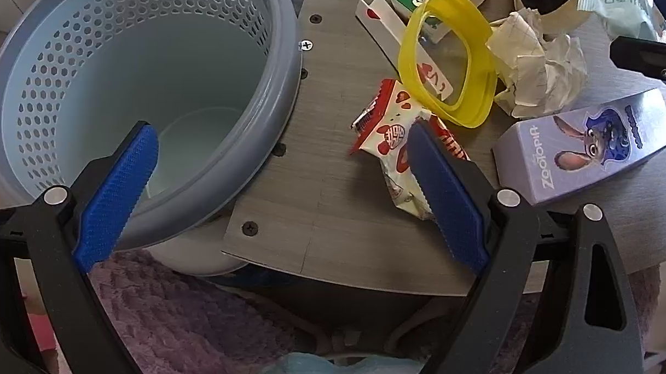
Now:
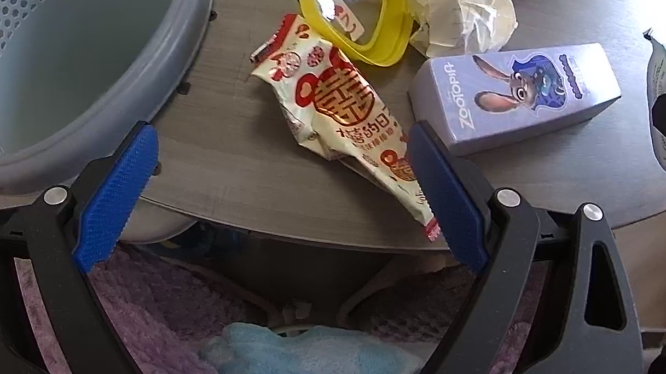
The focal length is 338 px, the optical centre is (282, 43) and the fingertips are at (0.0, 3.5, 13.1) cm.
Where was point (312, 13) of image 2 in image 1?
[411, 80]
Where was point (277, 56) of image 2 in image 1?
[383, 128]
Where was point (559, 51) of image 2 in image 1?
[624, 102]
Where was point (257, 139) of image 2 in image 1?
[354, 201]
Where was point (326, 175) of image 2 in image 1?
[419, 234]
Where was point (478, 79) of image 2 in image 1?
[557, 139]
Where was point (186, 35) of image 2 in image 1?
[283, 96]
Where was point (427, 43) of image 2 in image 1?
[513, 103]
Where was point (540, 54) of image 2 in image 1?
[609, 108]
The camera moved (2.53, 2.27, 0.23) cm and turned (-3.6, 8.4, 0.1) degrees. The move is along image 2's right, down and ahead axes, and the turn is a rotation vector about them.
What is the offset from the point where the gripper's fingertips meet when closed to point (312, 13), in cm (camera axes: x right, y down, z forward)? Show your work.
Same point in image 1: (411, 80)
Lens distortion: too large to triangulate
Estimated depth: about 15.7 cm
Right of the camera = (x - centre x) * depth / focal length = (312 - 282) * 15.7 / 338 = 1.4 cm
Down from the camera = (y - centre y) * depth / focal length = (13 - 43) * 15.7 / 338 = -1.4 cm
Offset = (right, down, depth) - fingertips = (1.4, -1.4, 15.7) - (0.0, 3.5, 13.1) = (1.4, -4.9, 2.6) cm
Is that point where the fingertips would close? no
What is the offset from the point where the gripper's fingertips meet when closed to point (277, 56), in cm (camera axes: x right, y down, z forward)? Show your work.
Same point in image 1: (383, 128)
Lens distortion: too large to triangulate
Estimated depth: about 14.5 cm
Right of the camera = (x - centre x) * depth / focal length = (277 - 282) * 14.5 / 338 = -0.2 cm
Down from the camera = (y - centre y) * depth / focal length = (56 - 43) * 14.5 / 338 = 0.6 cm
Offset = (right, down, depth) - fingertips = (-0.2, 0.6, 14.5) - (0.0, 3.5, 13.1) = (-0.2, -2.9, 1.4) cm
Is that point where the fingertips would close? no
